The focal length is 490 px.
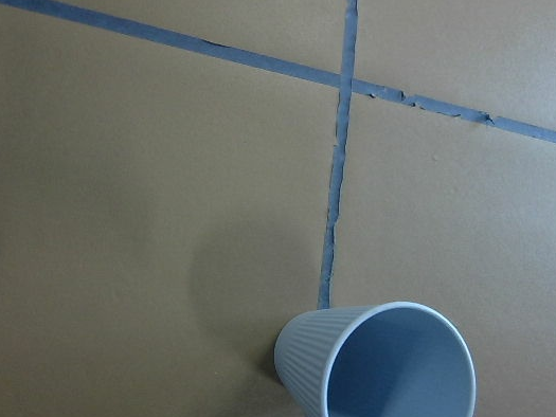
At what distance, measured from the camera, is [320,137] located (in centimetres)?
34.6

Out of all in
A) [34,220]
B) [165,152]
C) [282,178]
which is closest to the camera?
[34,220]

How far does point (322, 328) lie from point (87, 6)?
0.24 metres

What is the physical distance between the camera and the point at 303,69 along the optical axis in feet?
1.14

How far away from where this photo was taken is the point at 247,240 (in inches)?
12.65

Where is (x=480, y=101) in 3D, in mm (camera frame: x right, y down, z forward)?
(162, -86, 395)

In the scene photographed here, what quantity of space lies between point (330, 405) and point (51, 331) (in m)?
0.18

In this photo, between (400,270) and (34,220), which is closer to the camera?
(34,220)

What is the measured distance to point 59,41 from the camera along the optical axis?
11.71 inches

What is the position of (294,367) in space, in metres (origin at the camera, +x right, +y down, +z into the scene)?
(0.009, 0.086, 0.264)

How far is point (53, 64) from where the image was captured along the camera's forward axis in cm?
29.5

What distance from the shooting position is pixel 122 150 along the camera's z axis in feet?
0.99

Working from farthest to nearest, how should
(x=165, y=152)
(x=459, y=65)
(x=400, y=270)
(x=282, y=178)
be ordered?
(x=459, y=65) > (x=400, y=270) > (x=282, y=178) > (x=165, y=152)

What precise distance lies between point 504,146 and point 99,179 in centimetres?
31.0

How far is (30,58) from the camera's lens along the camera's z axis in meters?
0.29

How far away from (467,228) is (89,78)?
287mm

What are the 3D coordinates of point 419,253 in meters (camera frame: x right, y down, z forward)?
(0.105, 0.033, 0.362)

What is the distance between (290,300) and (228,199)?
0.08 metres

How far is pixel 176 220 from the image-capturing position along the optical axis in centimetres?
30.8

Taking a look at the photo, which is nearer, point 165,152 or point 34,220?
point 34,220

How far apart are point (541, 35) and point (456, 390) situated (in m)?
0.33

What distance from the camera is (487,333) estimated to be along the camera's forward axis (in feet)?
1.23

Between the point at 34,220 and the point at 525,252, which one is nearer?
the point at 34,220
